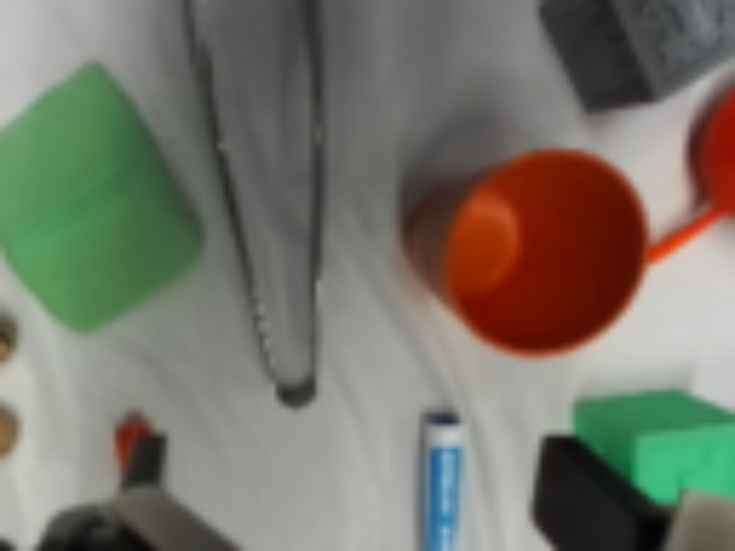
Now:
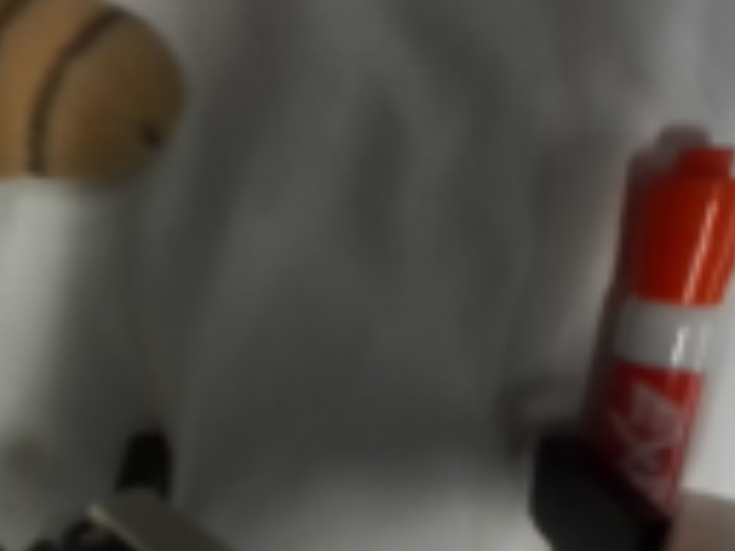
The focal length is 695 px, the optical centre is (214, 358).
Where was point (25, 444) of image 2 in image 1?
out of view
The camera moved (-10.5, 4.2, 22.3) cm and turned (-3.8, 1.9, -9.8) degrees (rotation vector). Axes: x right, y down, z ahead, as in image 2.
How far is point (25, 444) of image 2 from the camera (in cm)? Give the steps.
Same point in image 1: out of view, so can't triangulate
Estimated depth ≈ 14.7 cm
